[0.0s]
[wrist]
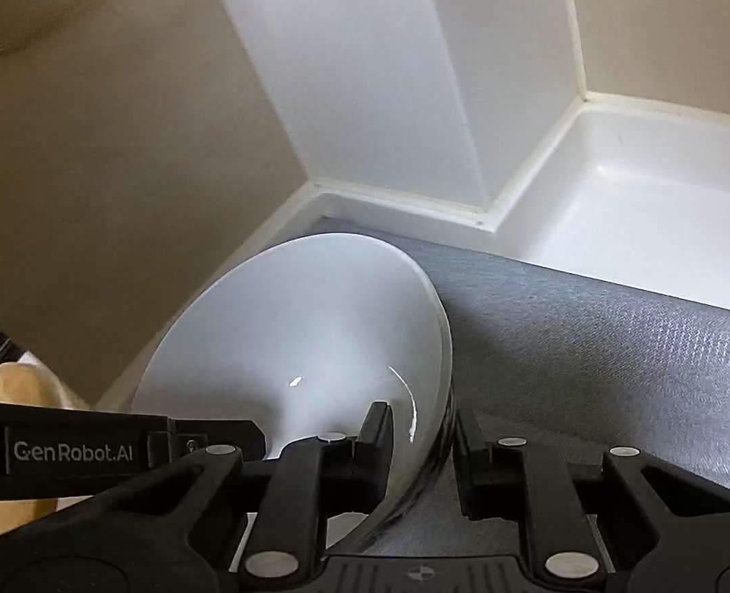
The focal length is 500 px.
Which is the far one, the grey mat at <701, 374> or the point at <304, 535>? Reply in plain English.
the grey mat at <701, 374>
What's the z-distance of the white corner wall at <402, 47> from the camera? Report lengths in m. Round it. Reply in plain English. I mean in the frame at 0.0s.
Roughly 0.24 m from the viewpoint.
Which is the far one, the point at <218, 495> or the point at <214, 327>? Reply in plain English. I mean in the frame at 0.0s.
Probably the point at <214, 327>.
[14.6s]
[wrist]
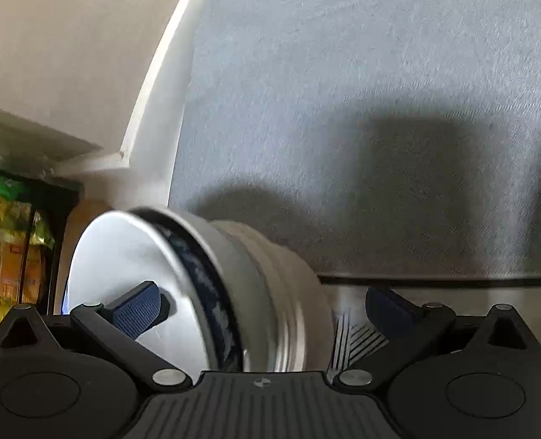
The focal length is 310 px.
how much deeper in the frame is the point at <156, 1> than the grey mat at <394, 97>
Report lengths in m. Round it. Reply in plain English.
0.13 m.
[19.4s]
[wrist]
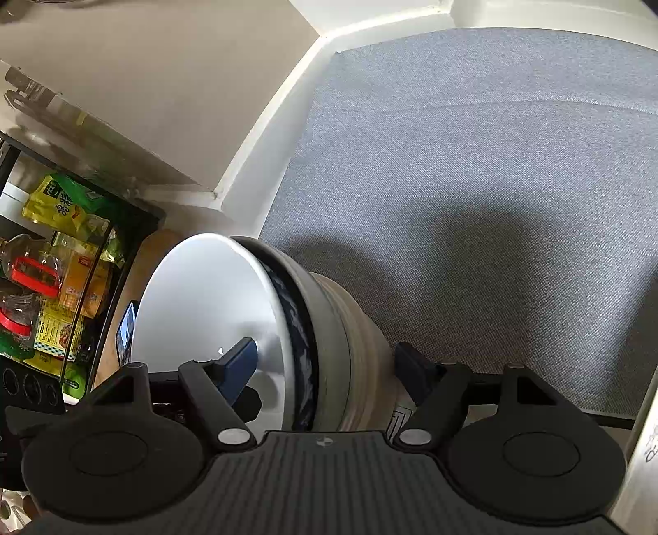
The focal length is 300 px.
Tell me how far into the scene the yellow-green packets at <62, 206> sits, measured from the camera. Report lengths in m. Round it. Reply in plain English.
The yellow-green packets at <62, 206> sits about 0.39 m away.
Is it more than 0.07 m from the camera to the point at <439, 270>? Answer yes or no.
yes
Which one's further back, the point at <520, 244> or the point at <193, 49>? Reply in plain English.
the point at <193, 49>
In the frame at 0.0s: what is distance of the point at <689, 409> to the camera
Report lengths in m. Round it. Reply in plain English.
Estimated at 0.20 m.
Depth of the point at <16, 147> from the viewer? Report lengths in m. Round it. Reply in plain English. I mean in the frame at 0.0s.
Somewhere near 0.22 m.
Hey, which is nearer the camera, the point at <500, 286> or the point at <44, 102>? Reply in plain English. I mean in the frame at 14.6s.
It's the point at <500, 286>.
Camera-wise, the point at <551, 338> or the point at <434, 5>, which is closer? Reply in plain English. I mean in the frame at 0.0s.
Looks like the point at <434, 5>.
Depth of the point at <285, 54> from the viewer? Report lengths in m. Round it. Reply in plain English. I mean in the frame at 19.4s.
0.31 m.
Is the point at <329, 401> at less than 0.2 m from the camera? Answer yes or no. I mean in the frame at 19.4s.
yes
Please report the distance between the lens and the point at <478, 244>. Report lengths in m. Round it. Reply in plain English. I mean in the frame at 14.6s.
It's roughly 0.13 m from the lens.
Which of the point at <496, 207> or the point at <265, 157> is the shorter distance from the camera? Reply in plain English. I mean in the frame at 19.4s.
The point at <496, 207>, it seems.
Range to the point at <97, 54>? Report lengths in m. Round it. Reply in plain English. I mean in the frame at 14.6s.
Its depth is about 0.27 m.
